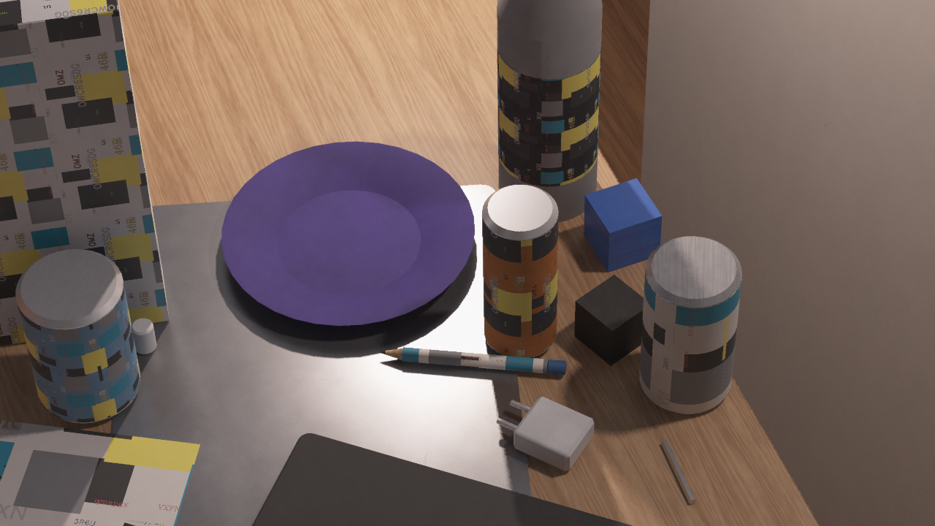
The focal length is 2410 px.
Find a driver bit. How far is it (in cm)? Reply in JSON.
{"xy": [678, 471], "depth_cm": 167.3}
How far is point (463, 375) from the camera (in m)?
1.74
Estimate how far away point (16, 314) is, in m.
1.74
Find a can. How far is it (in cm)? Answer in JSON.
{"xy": [79, 335], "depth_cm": 164.2}
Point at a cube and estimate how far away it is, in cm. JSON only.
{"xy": [621, 224], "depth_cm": 178.1}
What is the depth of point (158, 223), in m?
1.85
